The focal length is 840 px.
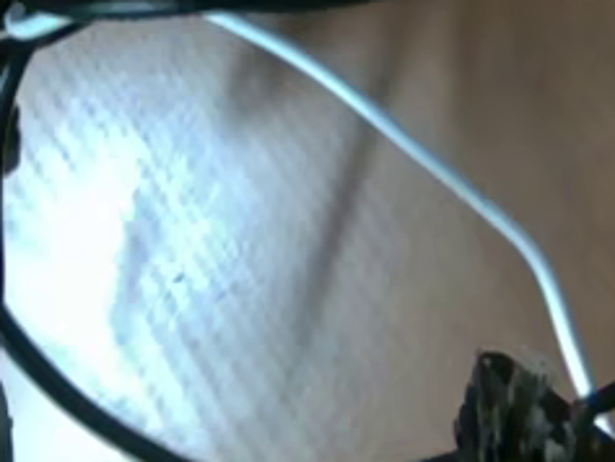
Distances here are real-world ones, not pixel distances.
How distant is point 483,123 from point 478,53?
0.062ft

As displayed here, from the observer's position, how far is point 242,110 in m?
0.247

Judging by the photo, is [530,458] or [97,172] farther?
[97,172]

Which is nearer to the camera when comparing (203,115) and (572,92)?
(572,92)

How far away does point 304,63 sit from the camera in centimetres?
24.0

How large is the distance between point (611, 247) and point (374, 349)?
6.9cm

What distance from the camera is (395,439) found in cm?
25.2

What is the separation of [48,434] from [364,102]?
15.2 centimetres

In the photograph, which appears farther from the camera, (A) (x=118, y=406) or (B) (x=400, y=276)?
(A) (x=118, y=406)

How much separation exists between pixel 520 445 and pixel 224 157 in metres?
0.178

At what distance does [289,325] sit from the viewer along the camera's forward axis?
0.833 feet

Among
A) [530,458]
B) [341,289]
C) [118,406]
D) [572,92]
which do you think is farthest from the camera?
[118,406]

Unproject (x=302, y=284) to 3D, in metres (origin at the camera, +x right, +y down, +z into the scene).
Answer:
(-0.002, 0.015, 0.251)

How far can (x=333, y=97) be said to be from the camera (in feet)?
0.787

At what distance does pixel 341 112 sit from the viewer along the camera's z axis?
0.240 meters

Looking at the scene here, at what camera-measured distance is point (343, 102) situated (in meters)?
0.239

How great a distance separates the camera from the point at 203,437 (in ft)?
0.873

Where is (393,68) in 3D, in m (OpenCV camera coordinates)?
(0.023, -0.045, 0.235)

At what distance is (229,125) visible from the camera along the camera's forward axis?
0.815 feet

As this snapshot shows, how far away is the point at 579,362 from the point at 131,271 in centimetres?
13.2

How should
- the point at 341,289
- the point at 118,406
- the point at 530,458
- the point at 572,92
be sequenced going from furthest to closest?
the point at 118,406 > the point at 341,289 > the point at 572,92 > the point at 530,458

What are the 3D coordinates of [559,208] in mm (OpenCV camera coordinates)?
(65, -6, 231)

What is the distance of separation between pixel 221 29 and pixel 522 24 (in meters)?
0.084
